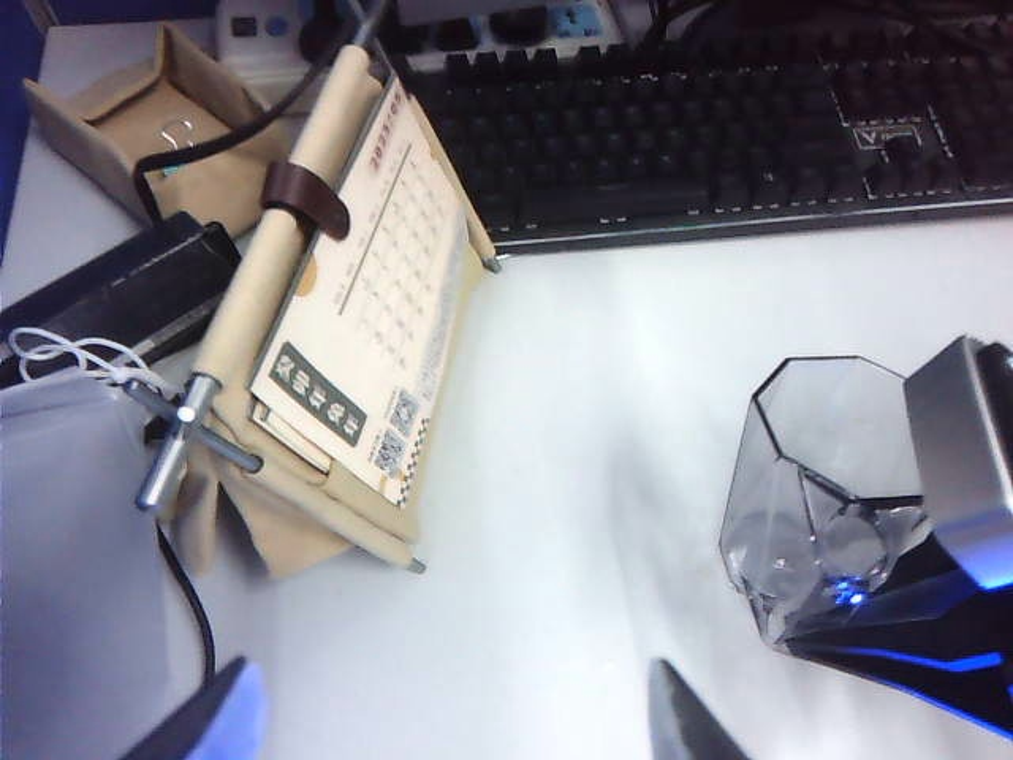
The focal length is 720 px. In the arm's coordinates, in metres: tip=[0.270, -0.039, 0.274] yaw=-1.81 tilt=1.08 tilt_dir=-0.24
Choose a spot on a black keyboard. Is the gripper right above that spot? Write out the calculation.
Black keyboard: pixel (618, 146)
Going straight down, the gripper lands: below the picture
Gap right in the picture: about 0.065 m
Gap up in the picture: about 0.345 m
Picture right, in the arm's axes = (cos(yaw), sin(yaw)) = (cos(-1.81), sin(-1.81)) = (-0.237, -0.972)
Picture up, in the arm's axes = (-sin(yaw), cos(yaw)) = (0.972, -0.237)
Move = gap right * picture right + gap up * picture up = 0.065 * (-0.237, -0.972) + 0.345 * (0.972, -0.237) = (0.320, -0.145) m
Goal = tip + move = (0.270, -0.039) + (0.320, -0.145) = (0.590, -0.184) m
Distance to move = sqrt(0.320^2 + (-0.145)^2) = 0.351 m
Lined up (within 0.02 m)? 0.351 >= 0.02, so no
